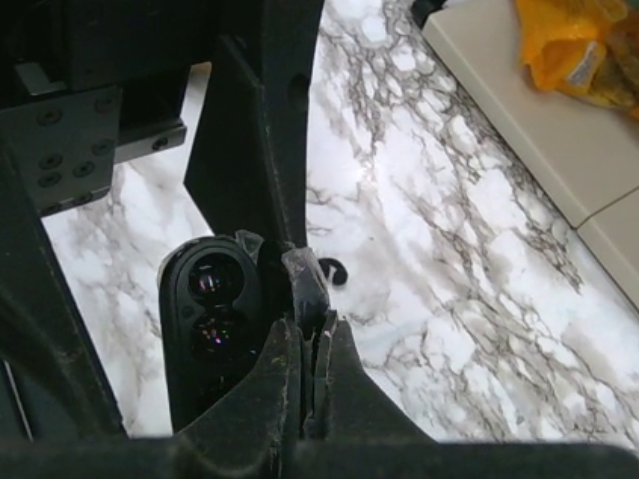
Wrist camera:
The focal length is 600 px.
What's the distance from my viewpoint to the surface at column 192, row 399, in millimeters? Roughly is fine.
150 mm

Depth of the surface at column 53, row 68 from the viewer, in millimeters? Roughly is fine.
152 mm

How much distance lies between the surface at column 577, row 313 and the surface at column 192, row 399, point to point, in millimeters? Roughly is fine.
391 mm

Okay, the surface at column 262, row 65 versus the surface at column 552, row 309: which one's closer to the camera?
the surface at column 262, row 65

